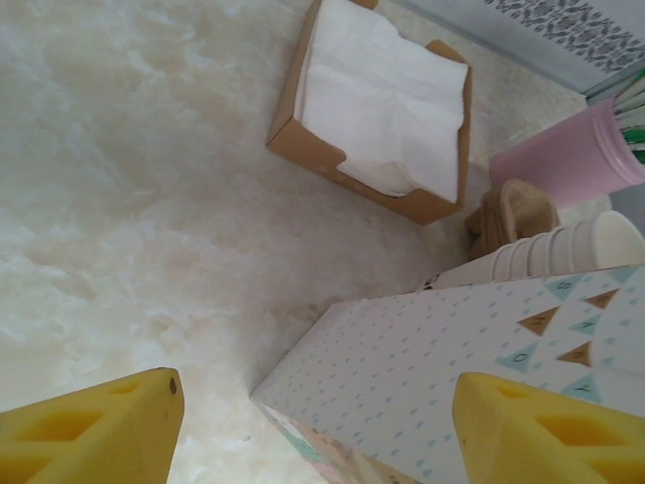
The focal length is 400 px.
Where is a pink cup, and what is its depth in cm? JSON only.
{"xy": [564, 156], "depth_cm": 46.1}
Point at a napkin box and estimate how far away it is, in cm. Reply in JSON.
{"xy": [378, 96], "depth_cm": 41.0}
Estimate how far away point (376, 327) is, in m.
0.266
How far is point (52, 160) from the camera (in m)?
0.293
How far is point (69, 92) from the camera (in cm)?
31.1
